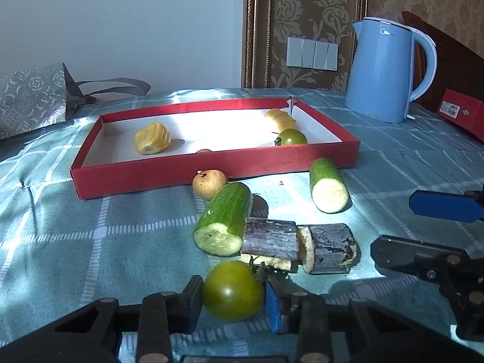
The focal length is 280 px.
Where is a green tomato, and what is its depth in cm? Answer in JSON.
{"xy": [292, 136], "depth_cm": 29.8}
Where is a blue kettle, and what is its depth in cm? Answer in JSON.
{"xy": [383, 69], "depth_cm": 45.8}
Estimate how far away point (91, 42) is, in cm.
56.8
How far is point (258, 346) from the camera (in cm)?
13.7
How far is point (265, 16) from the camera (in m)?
0.584
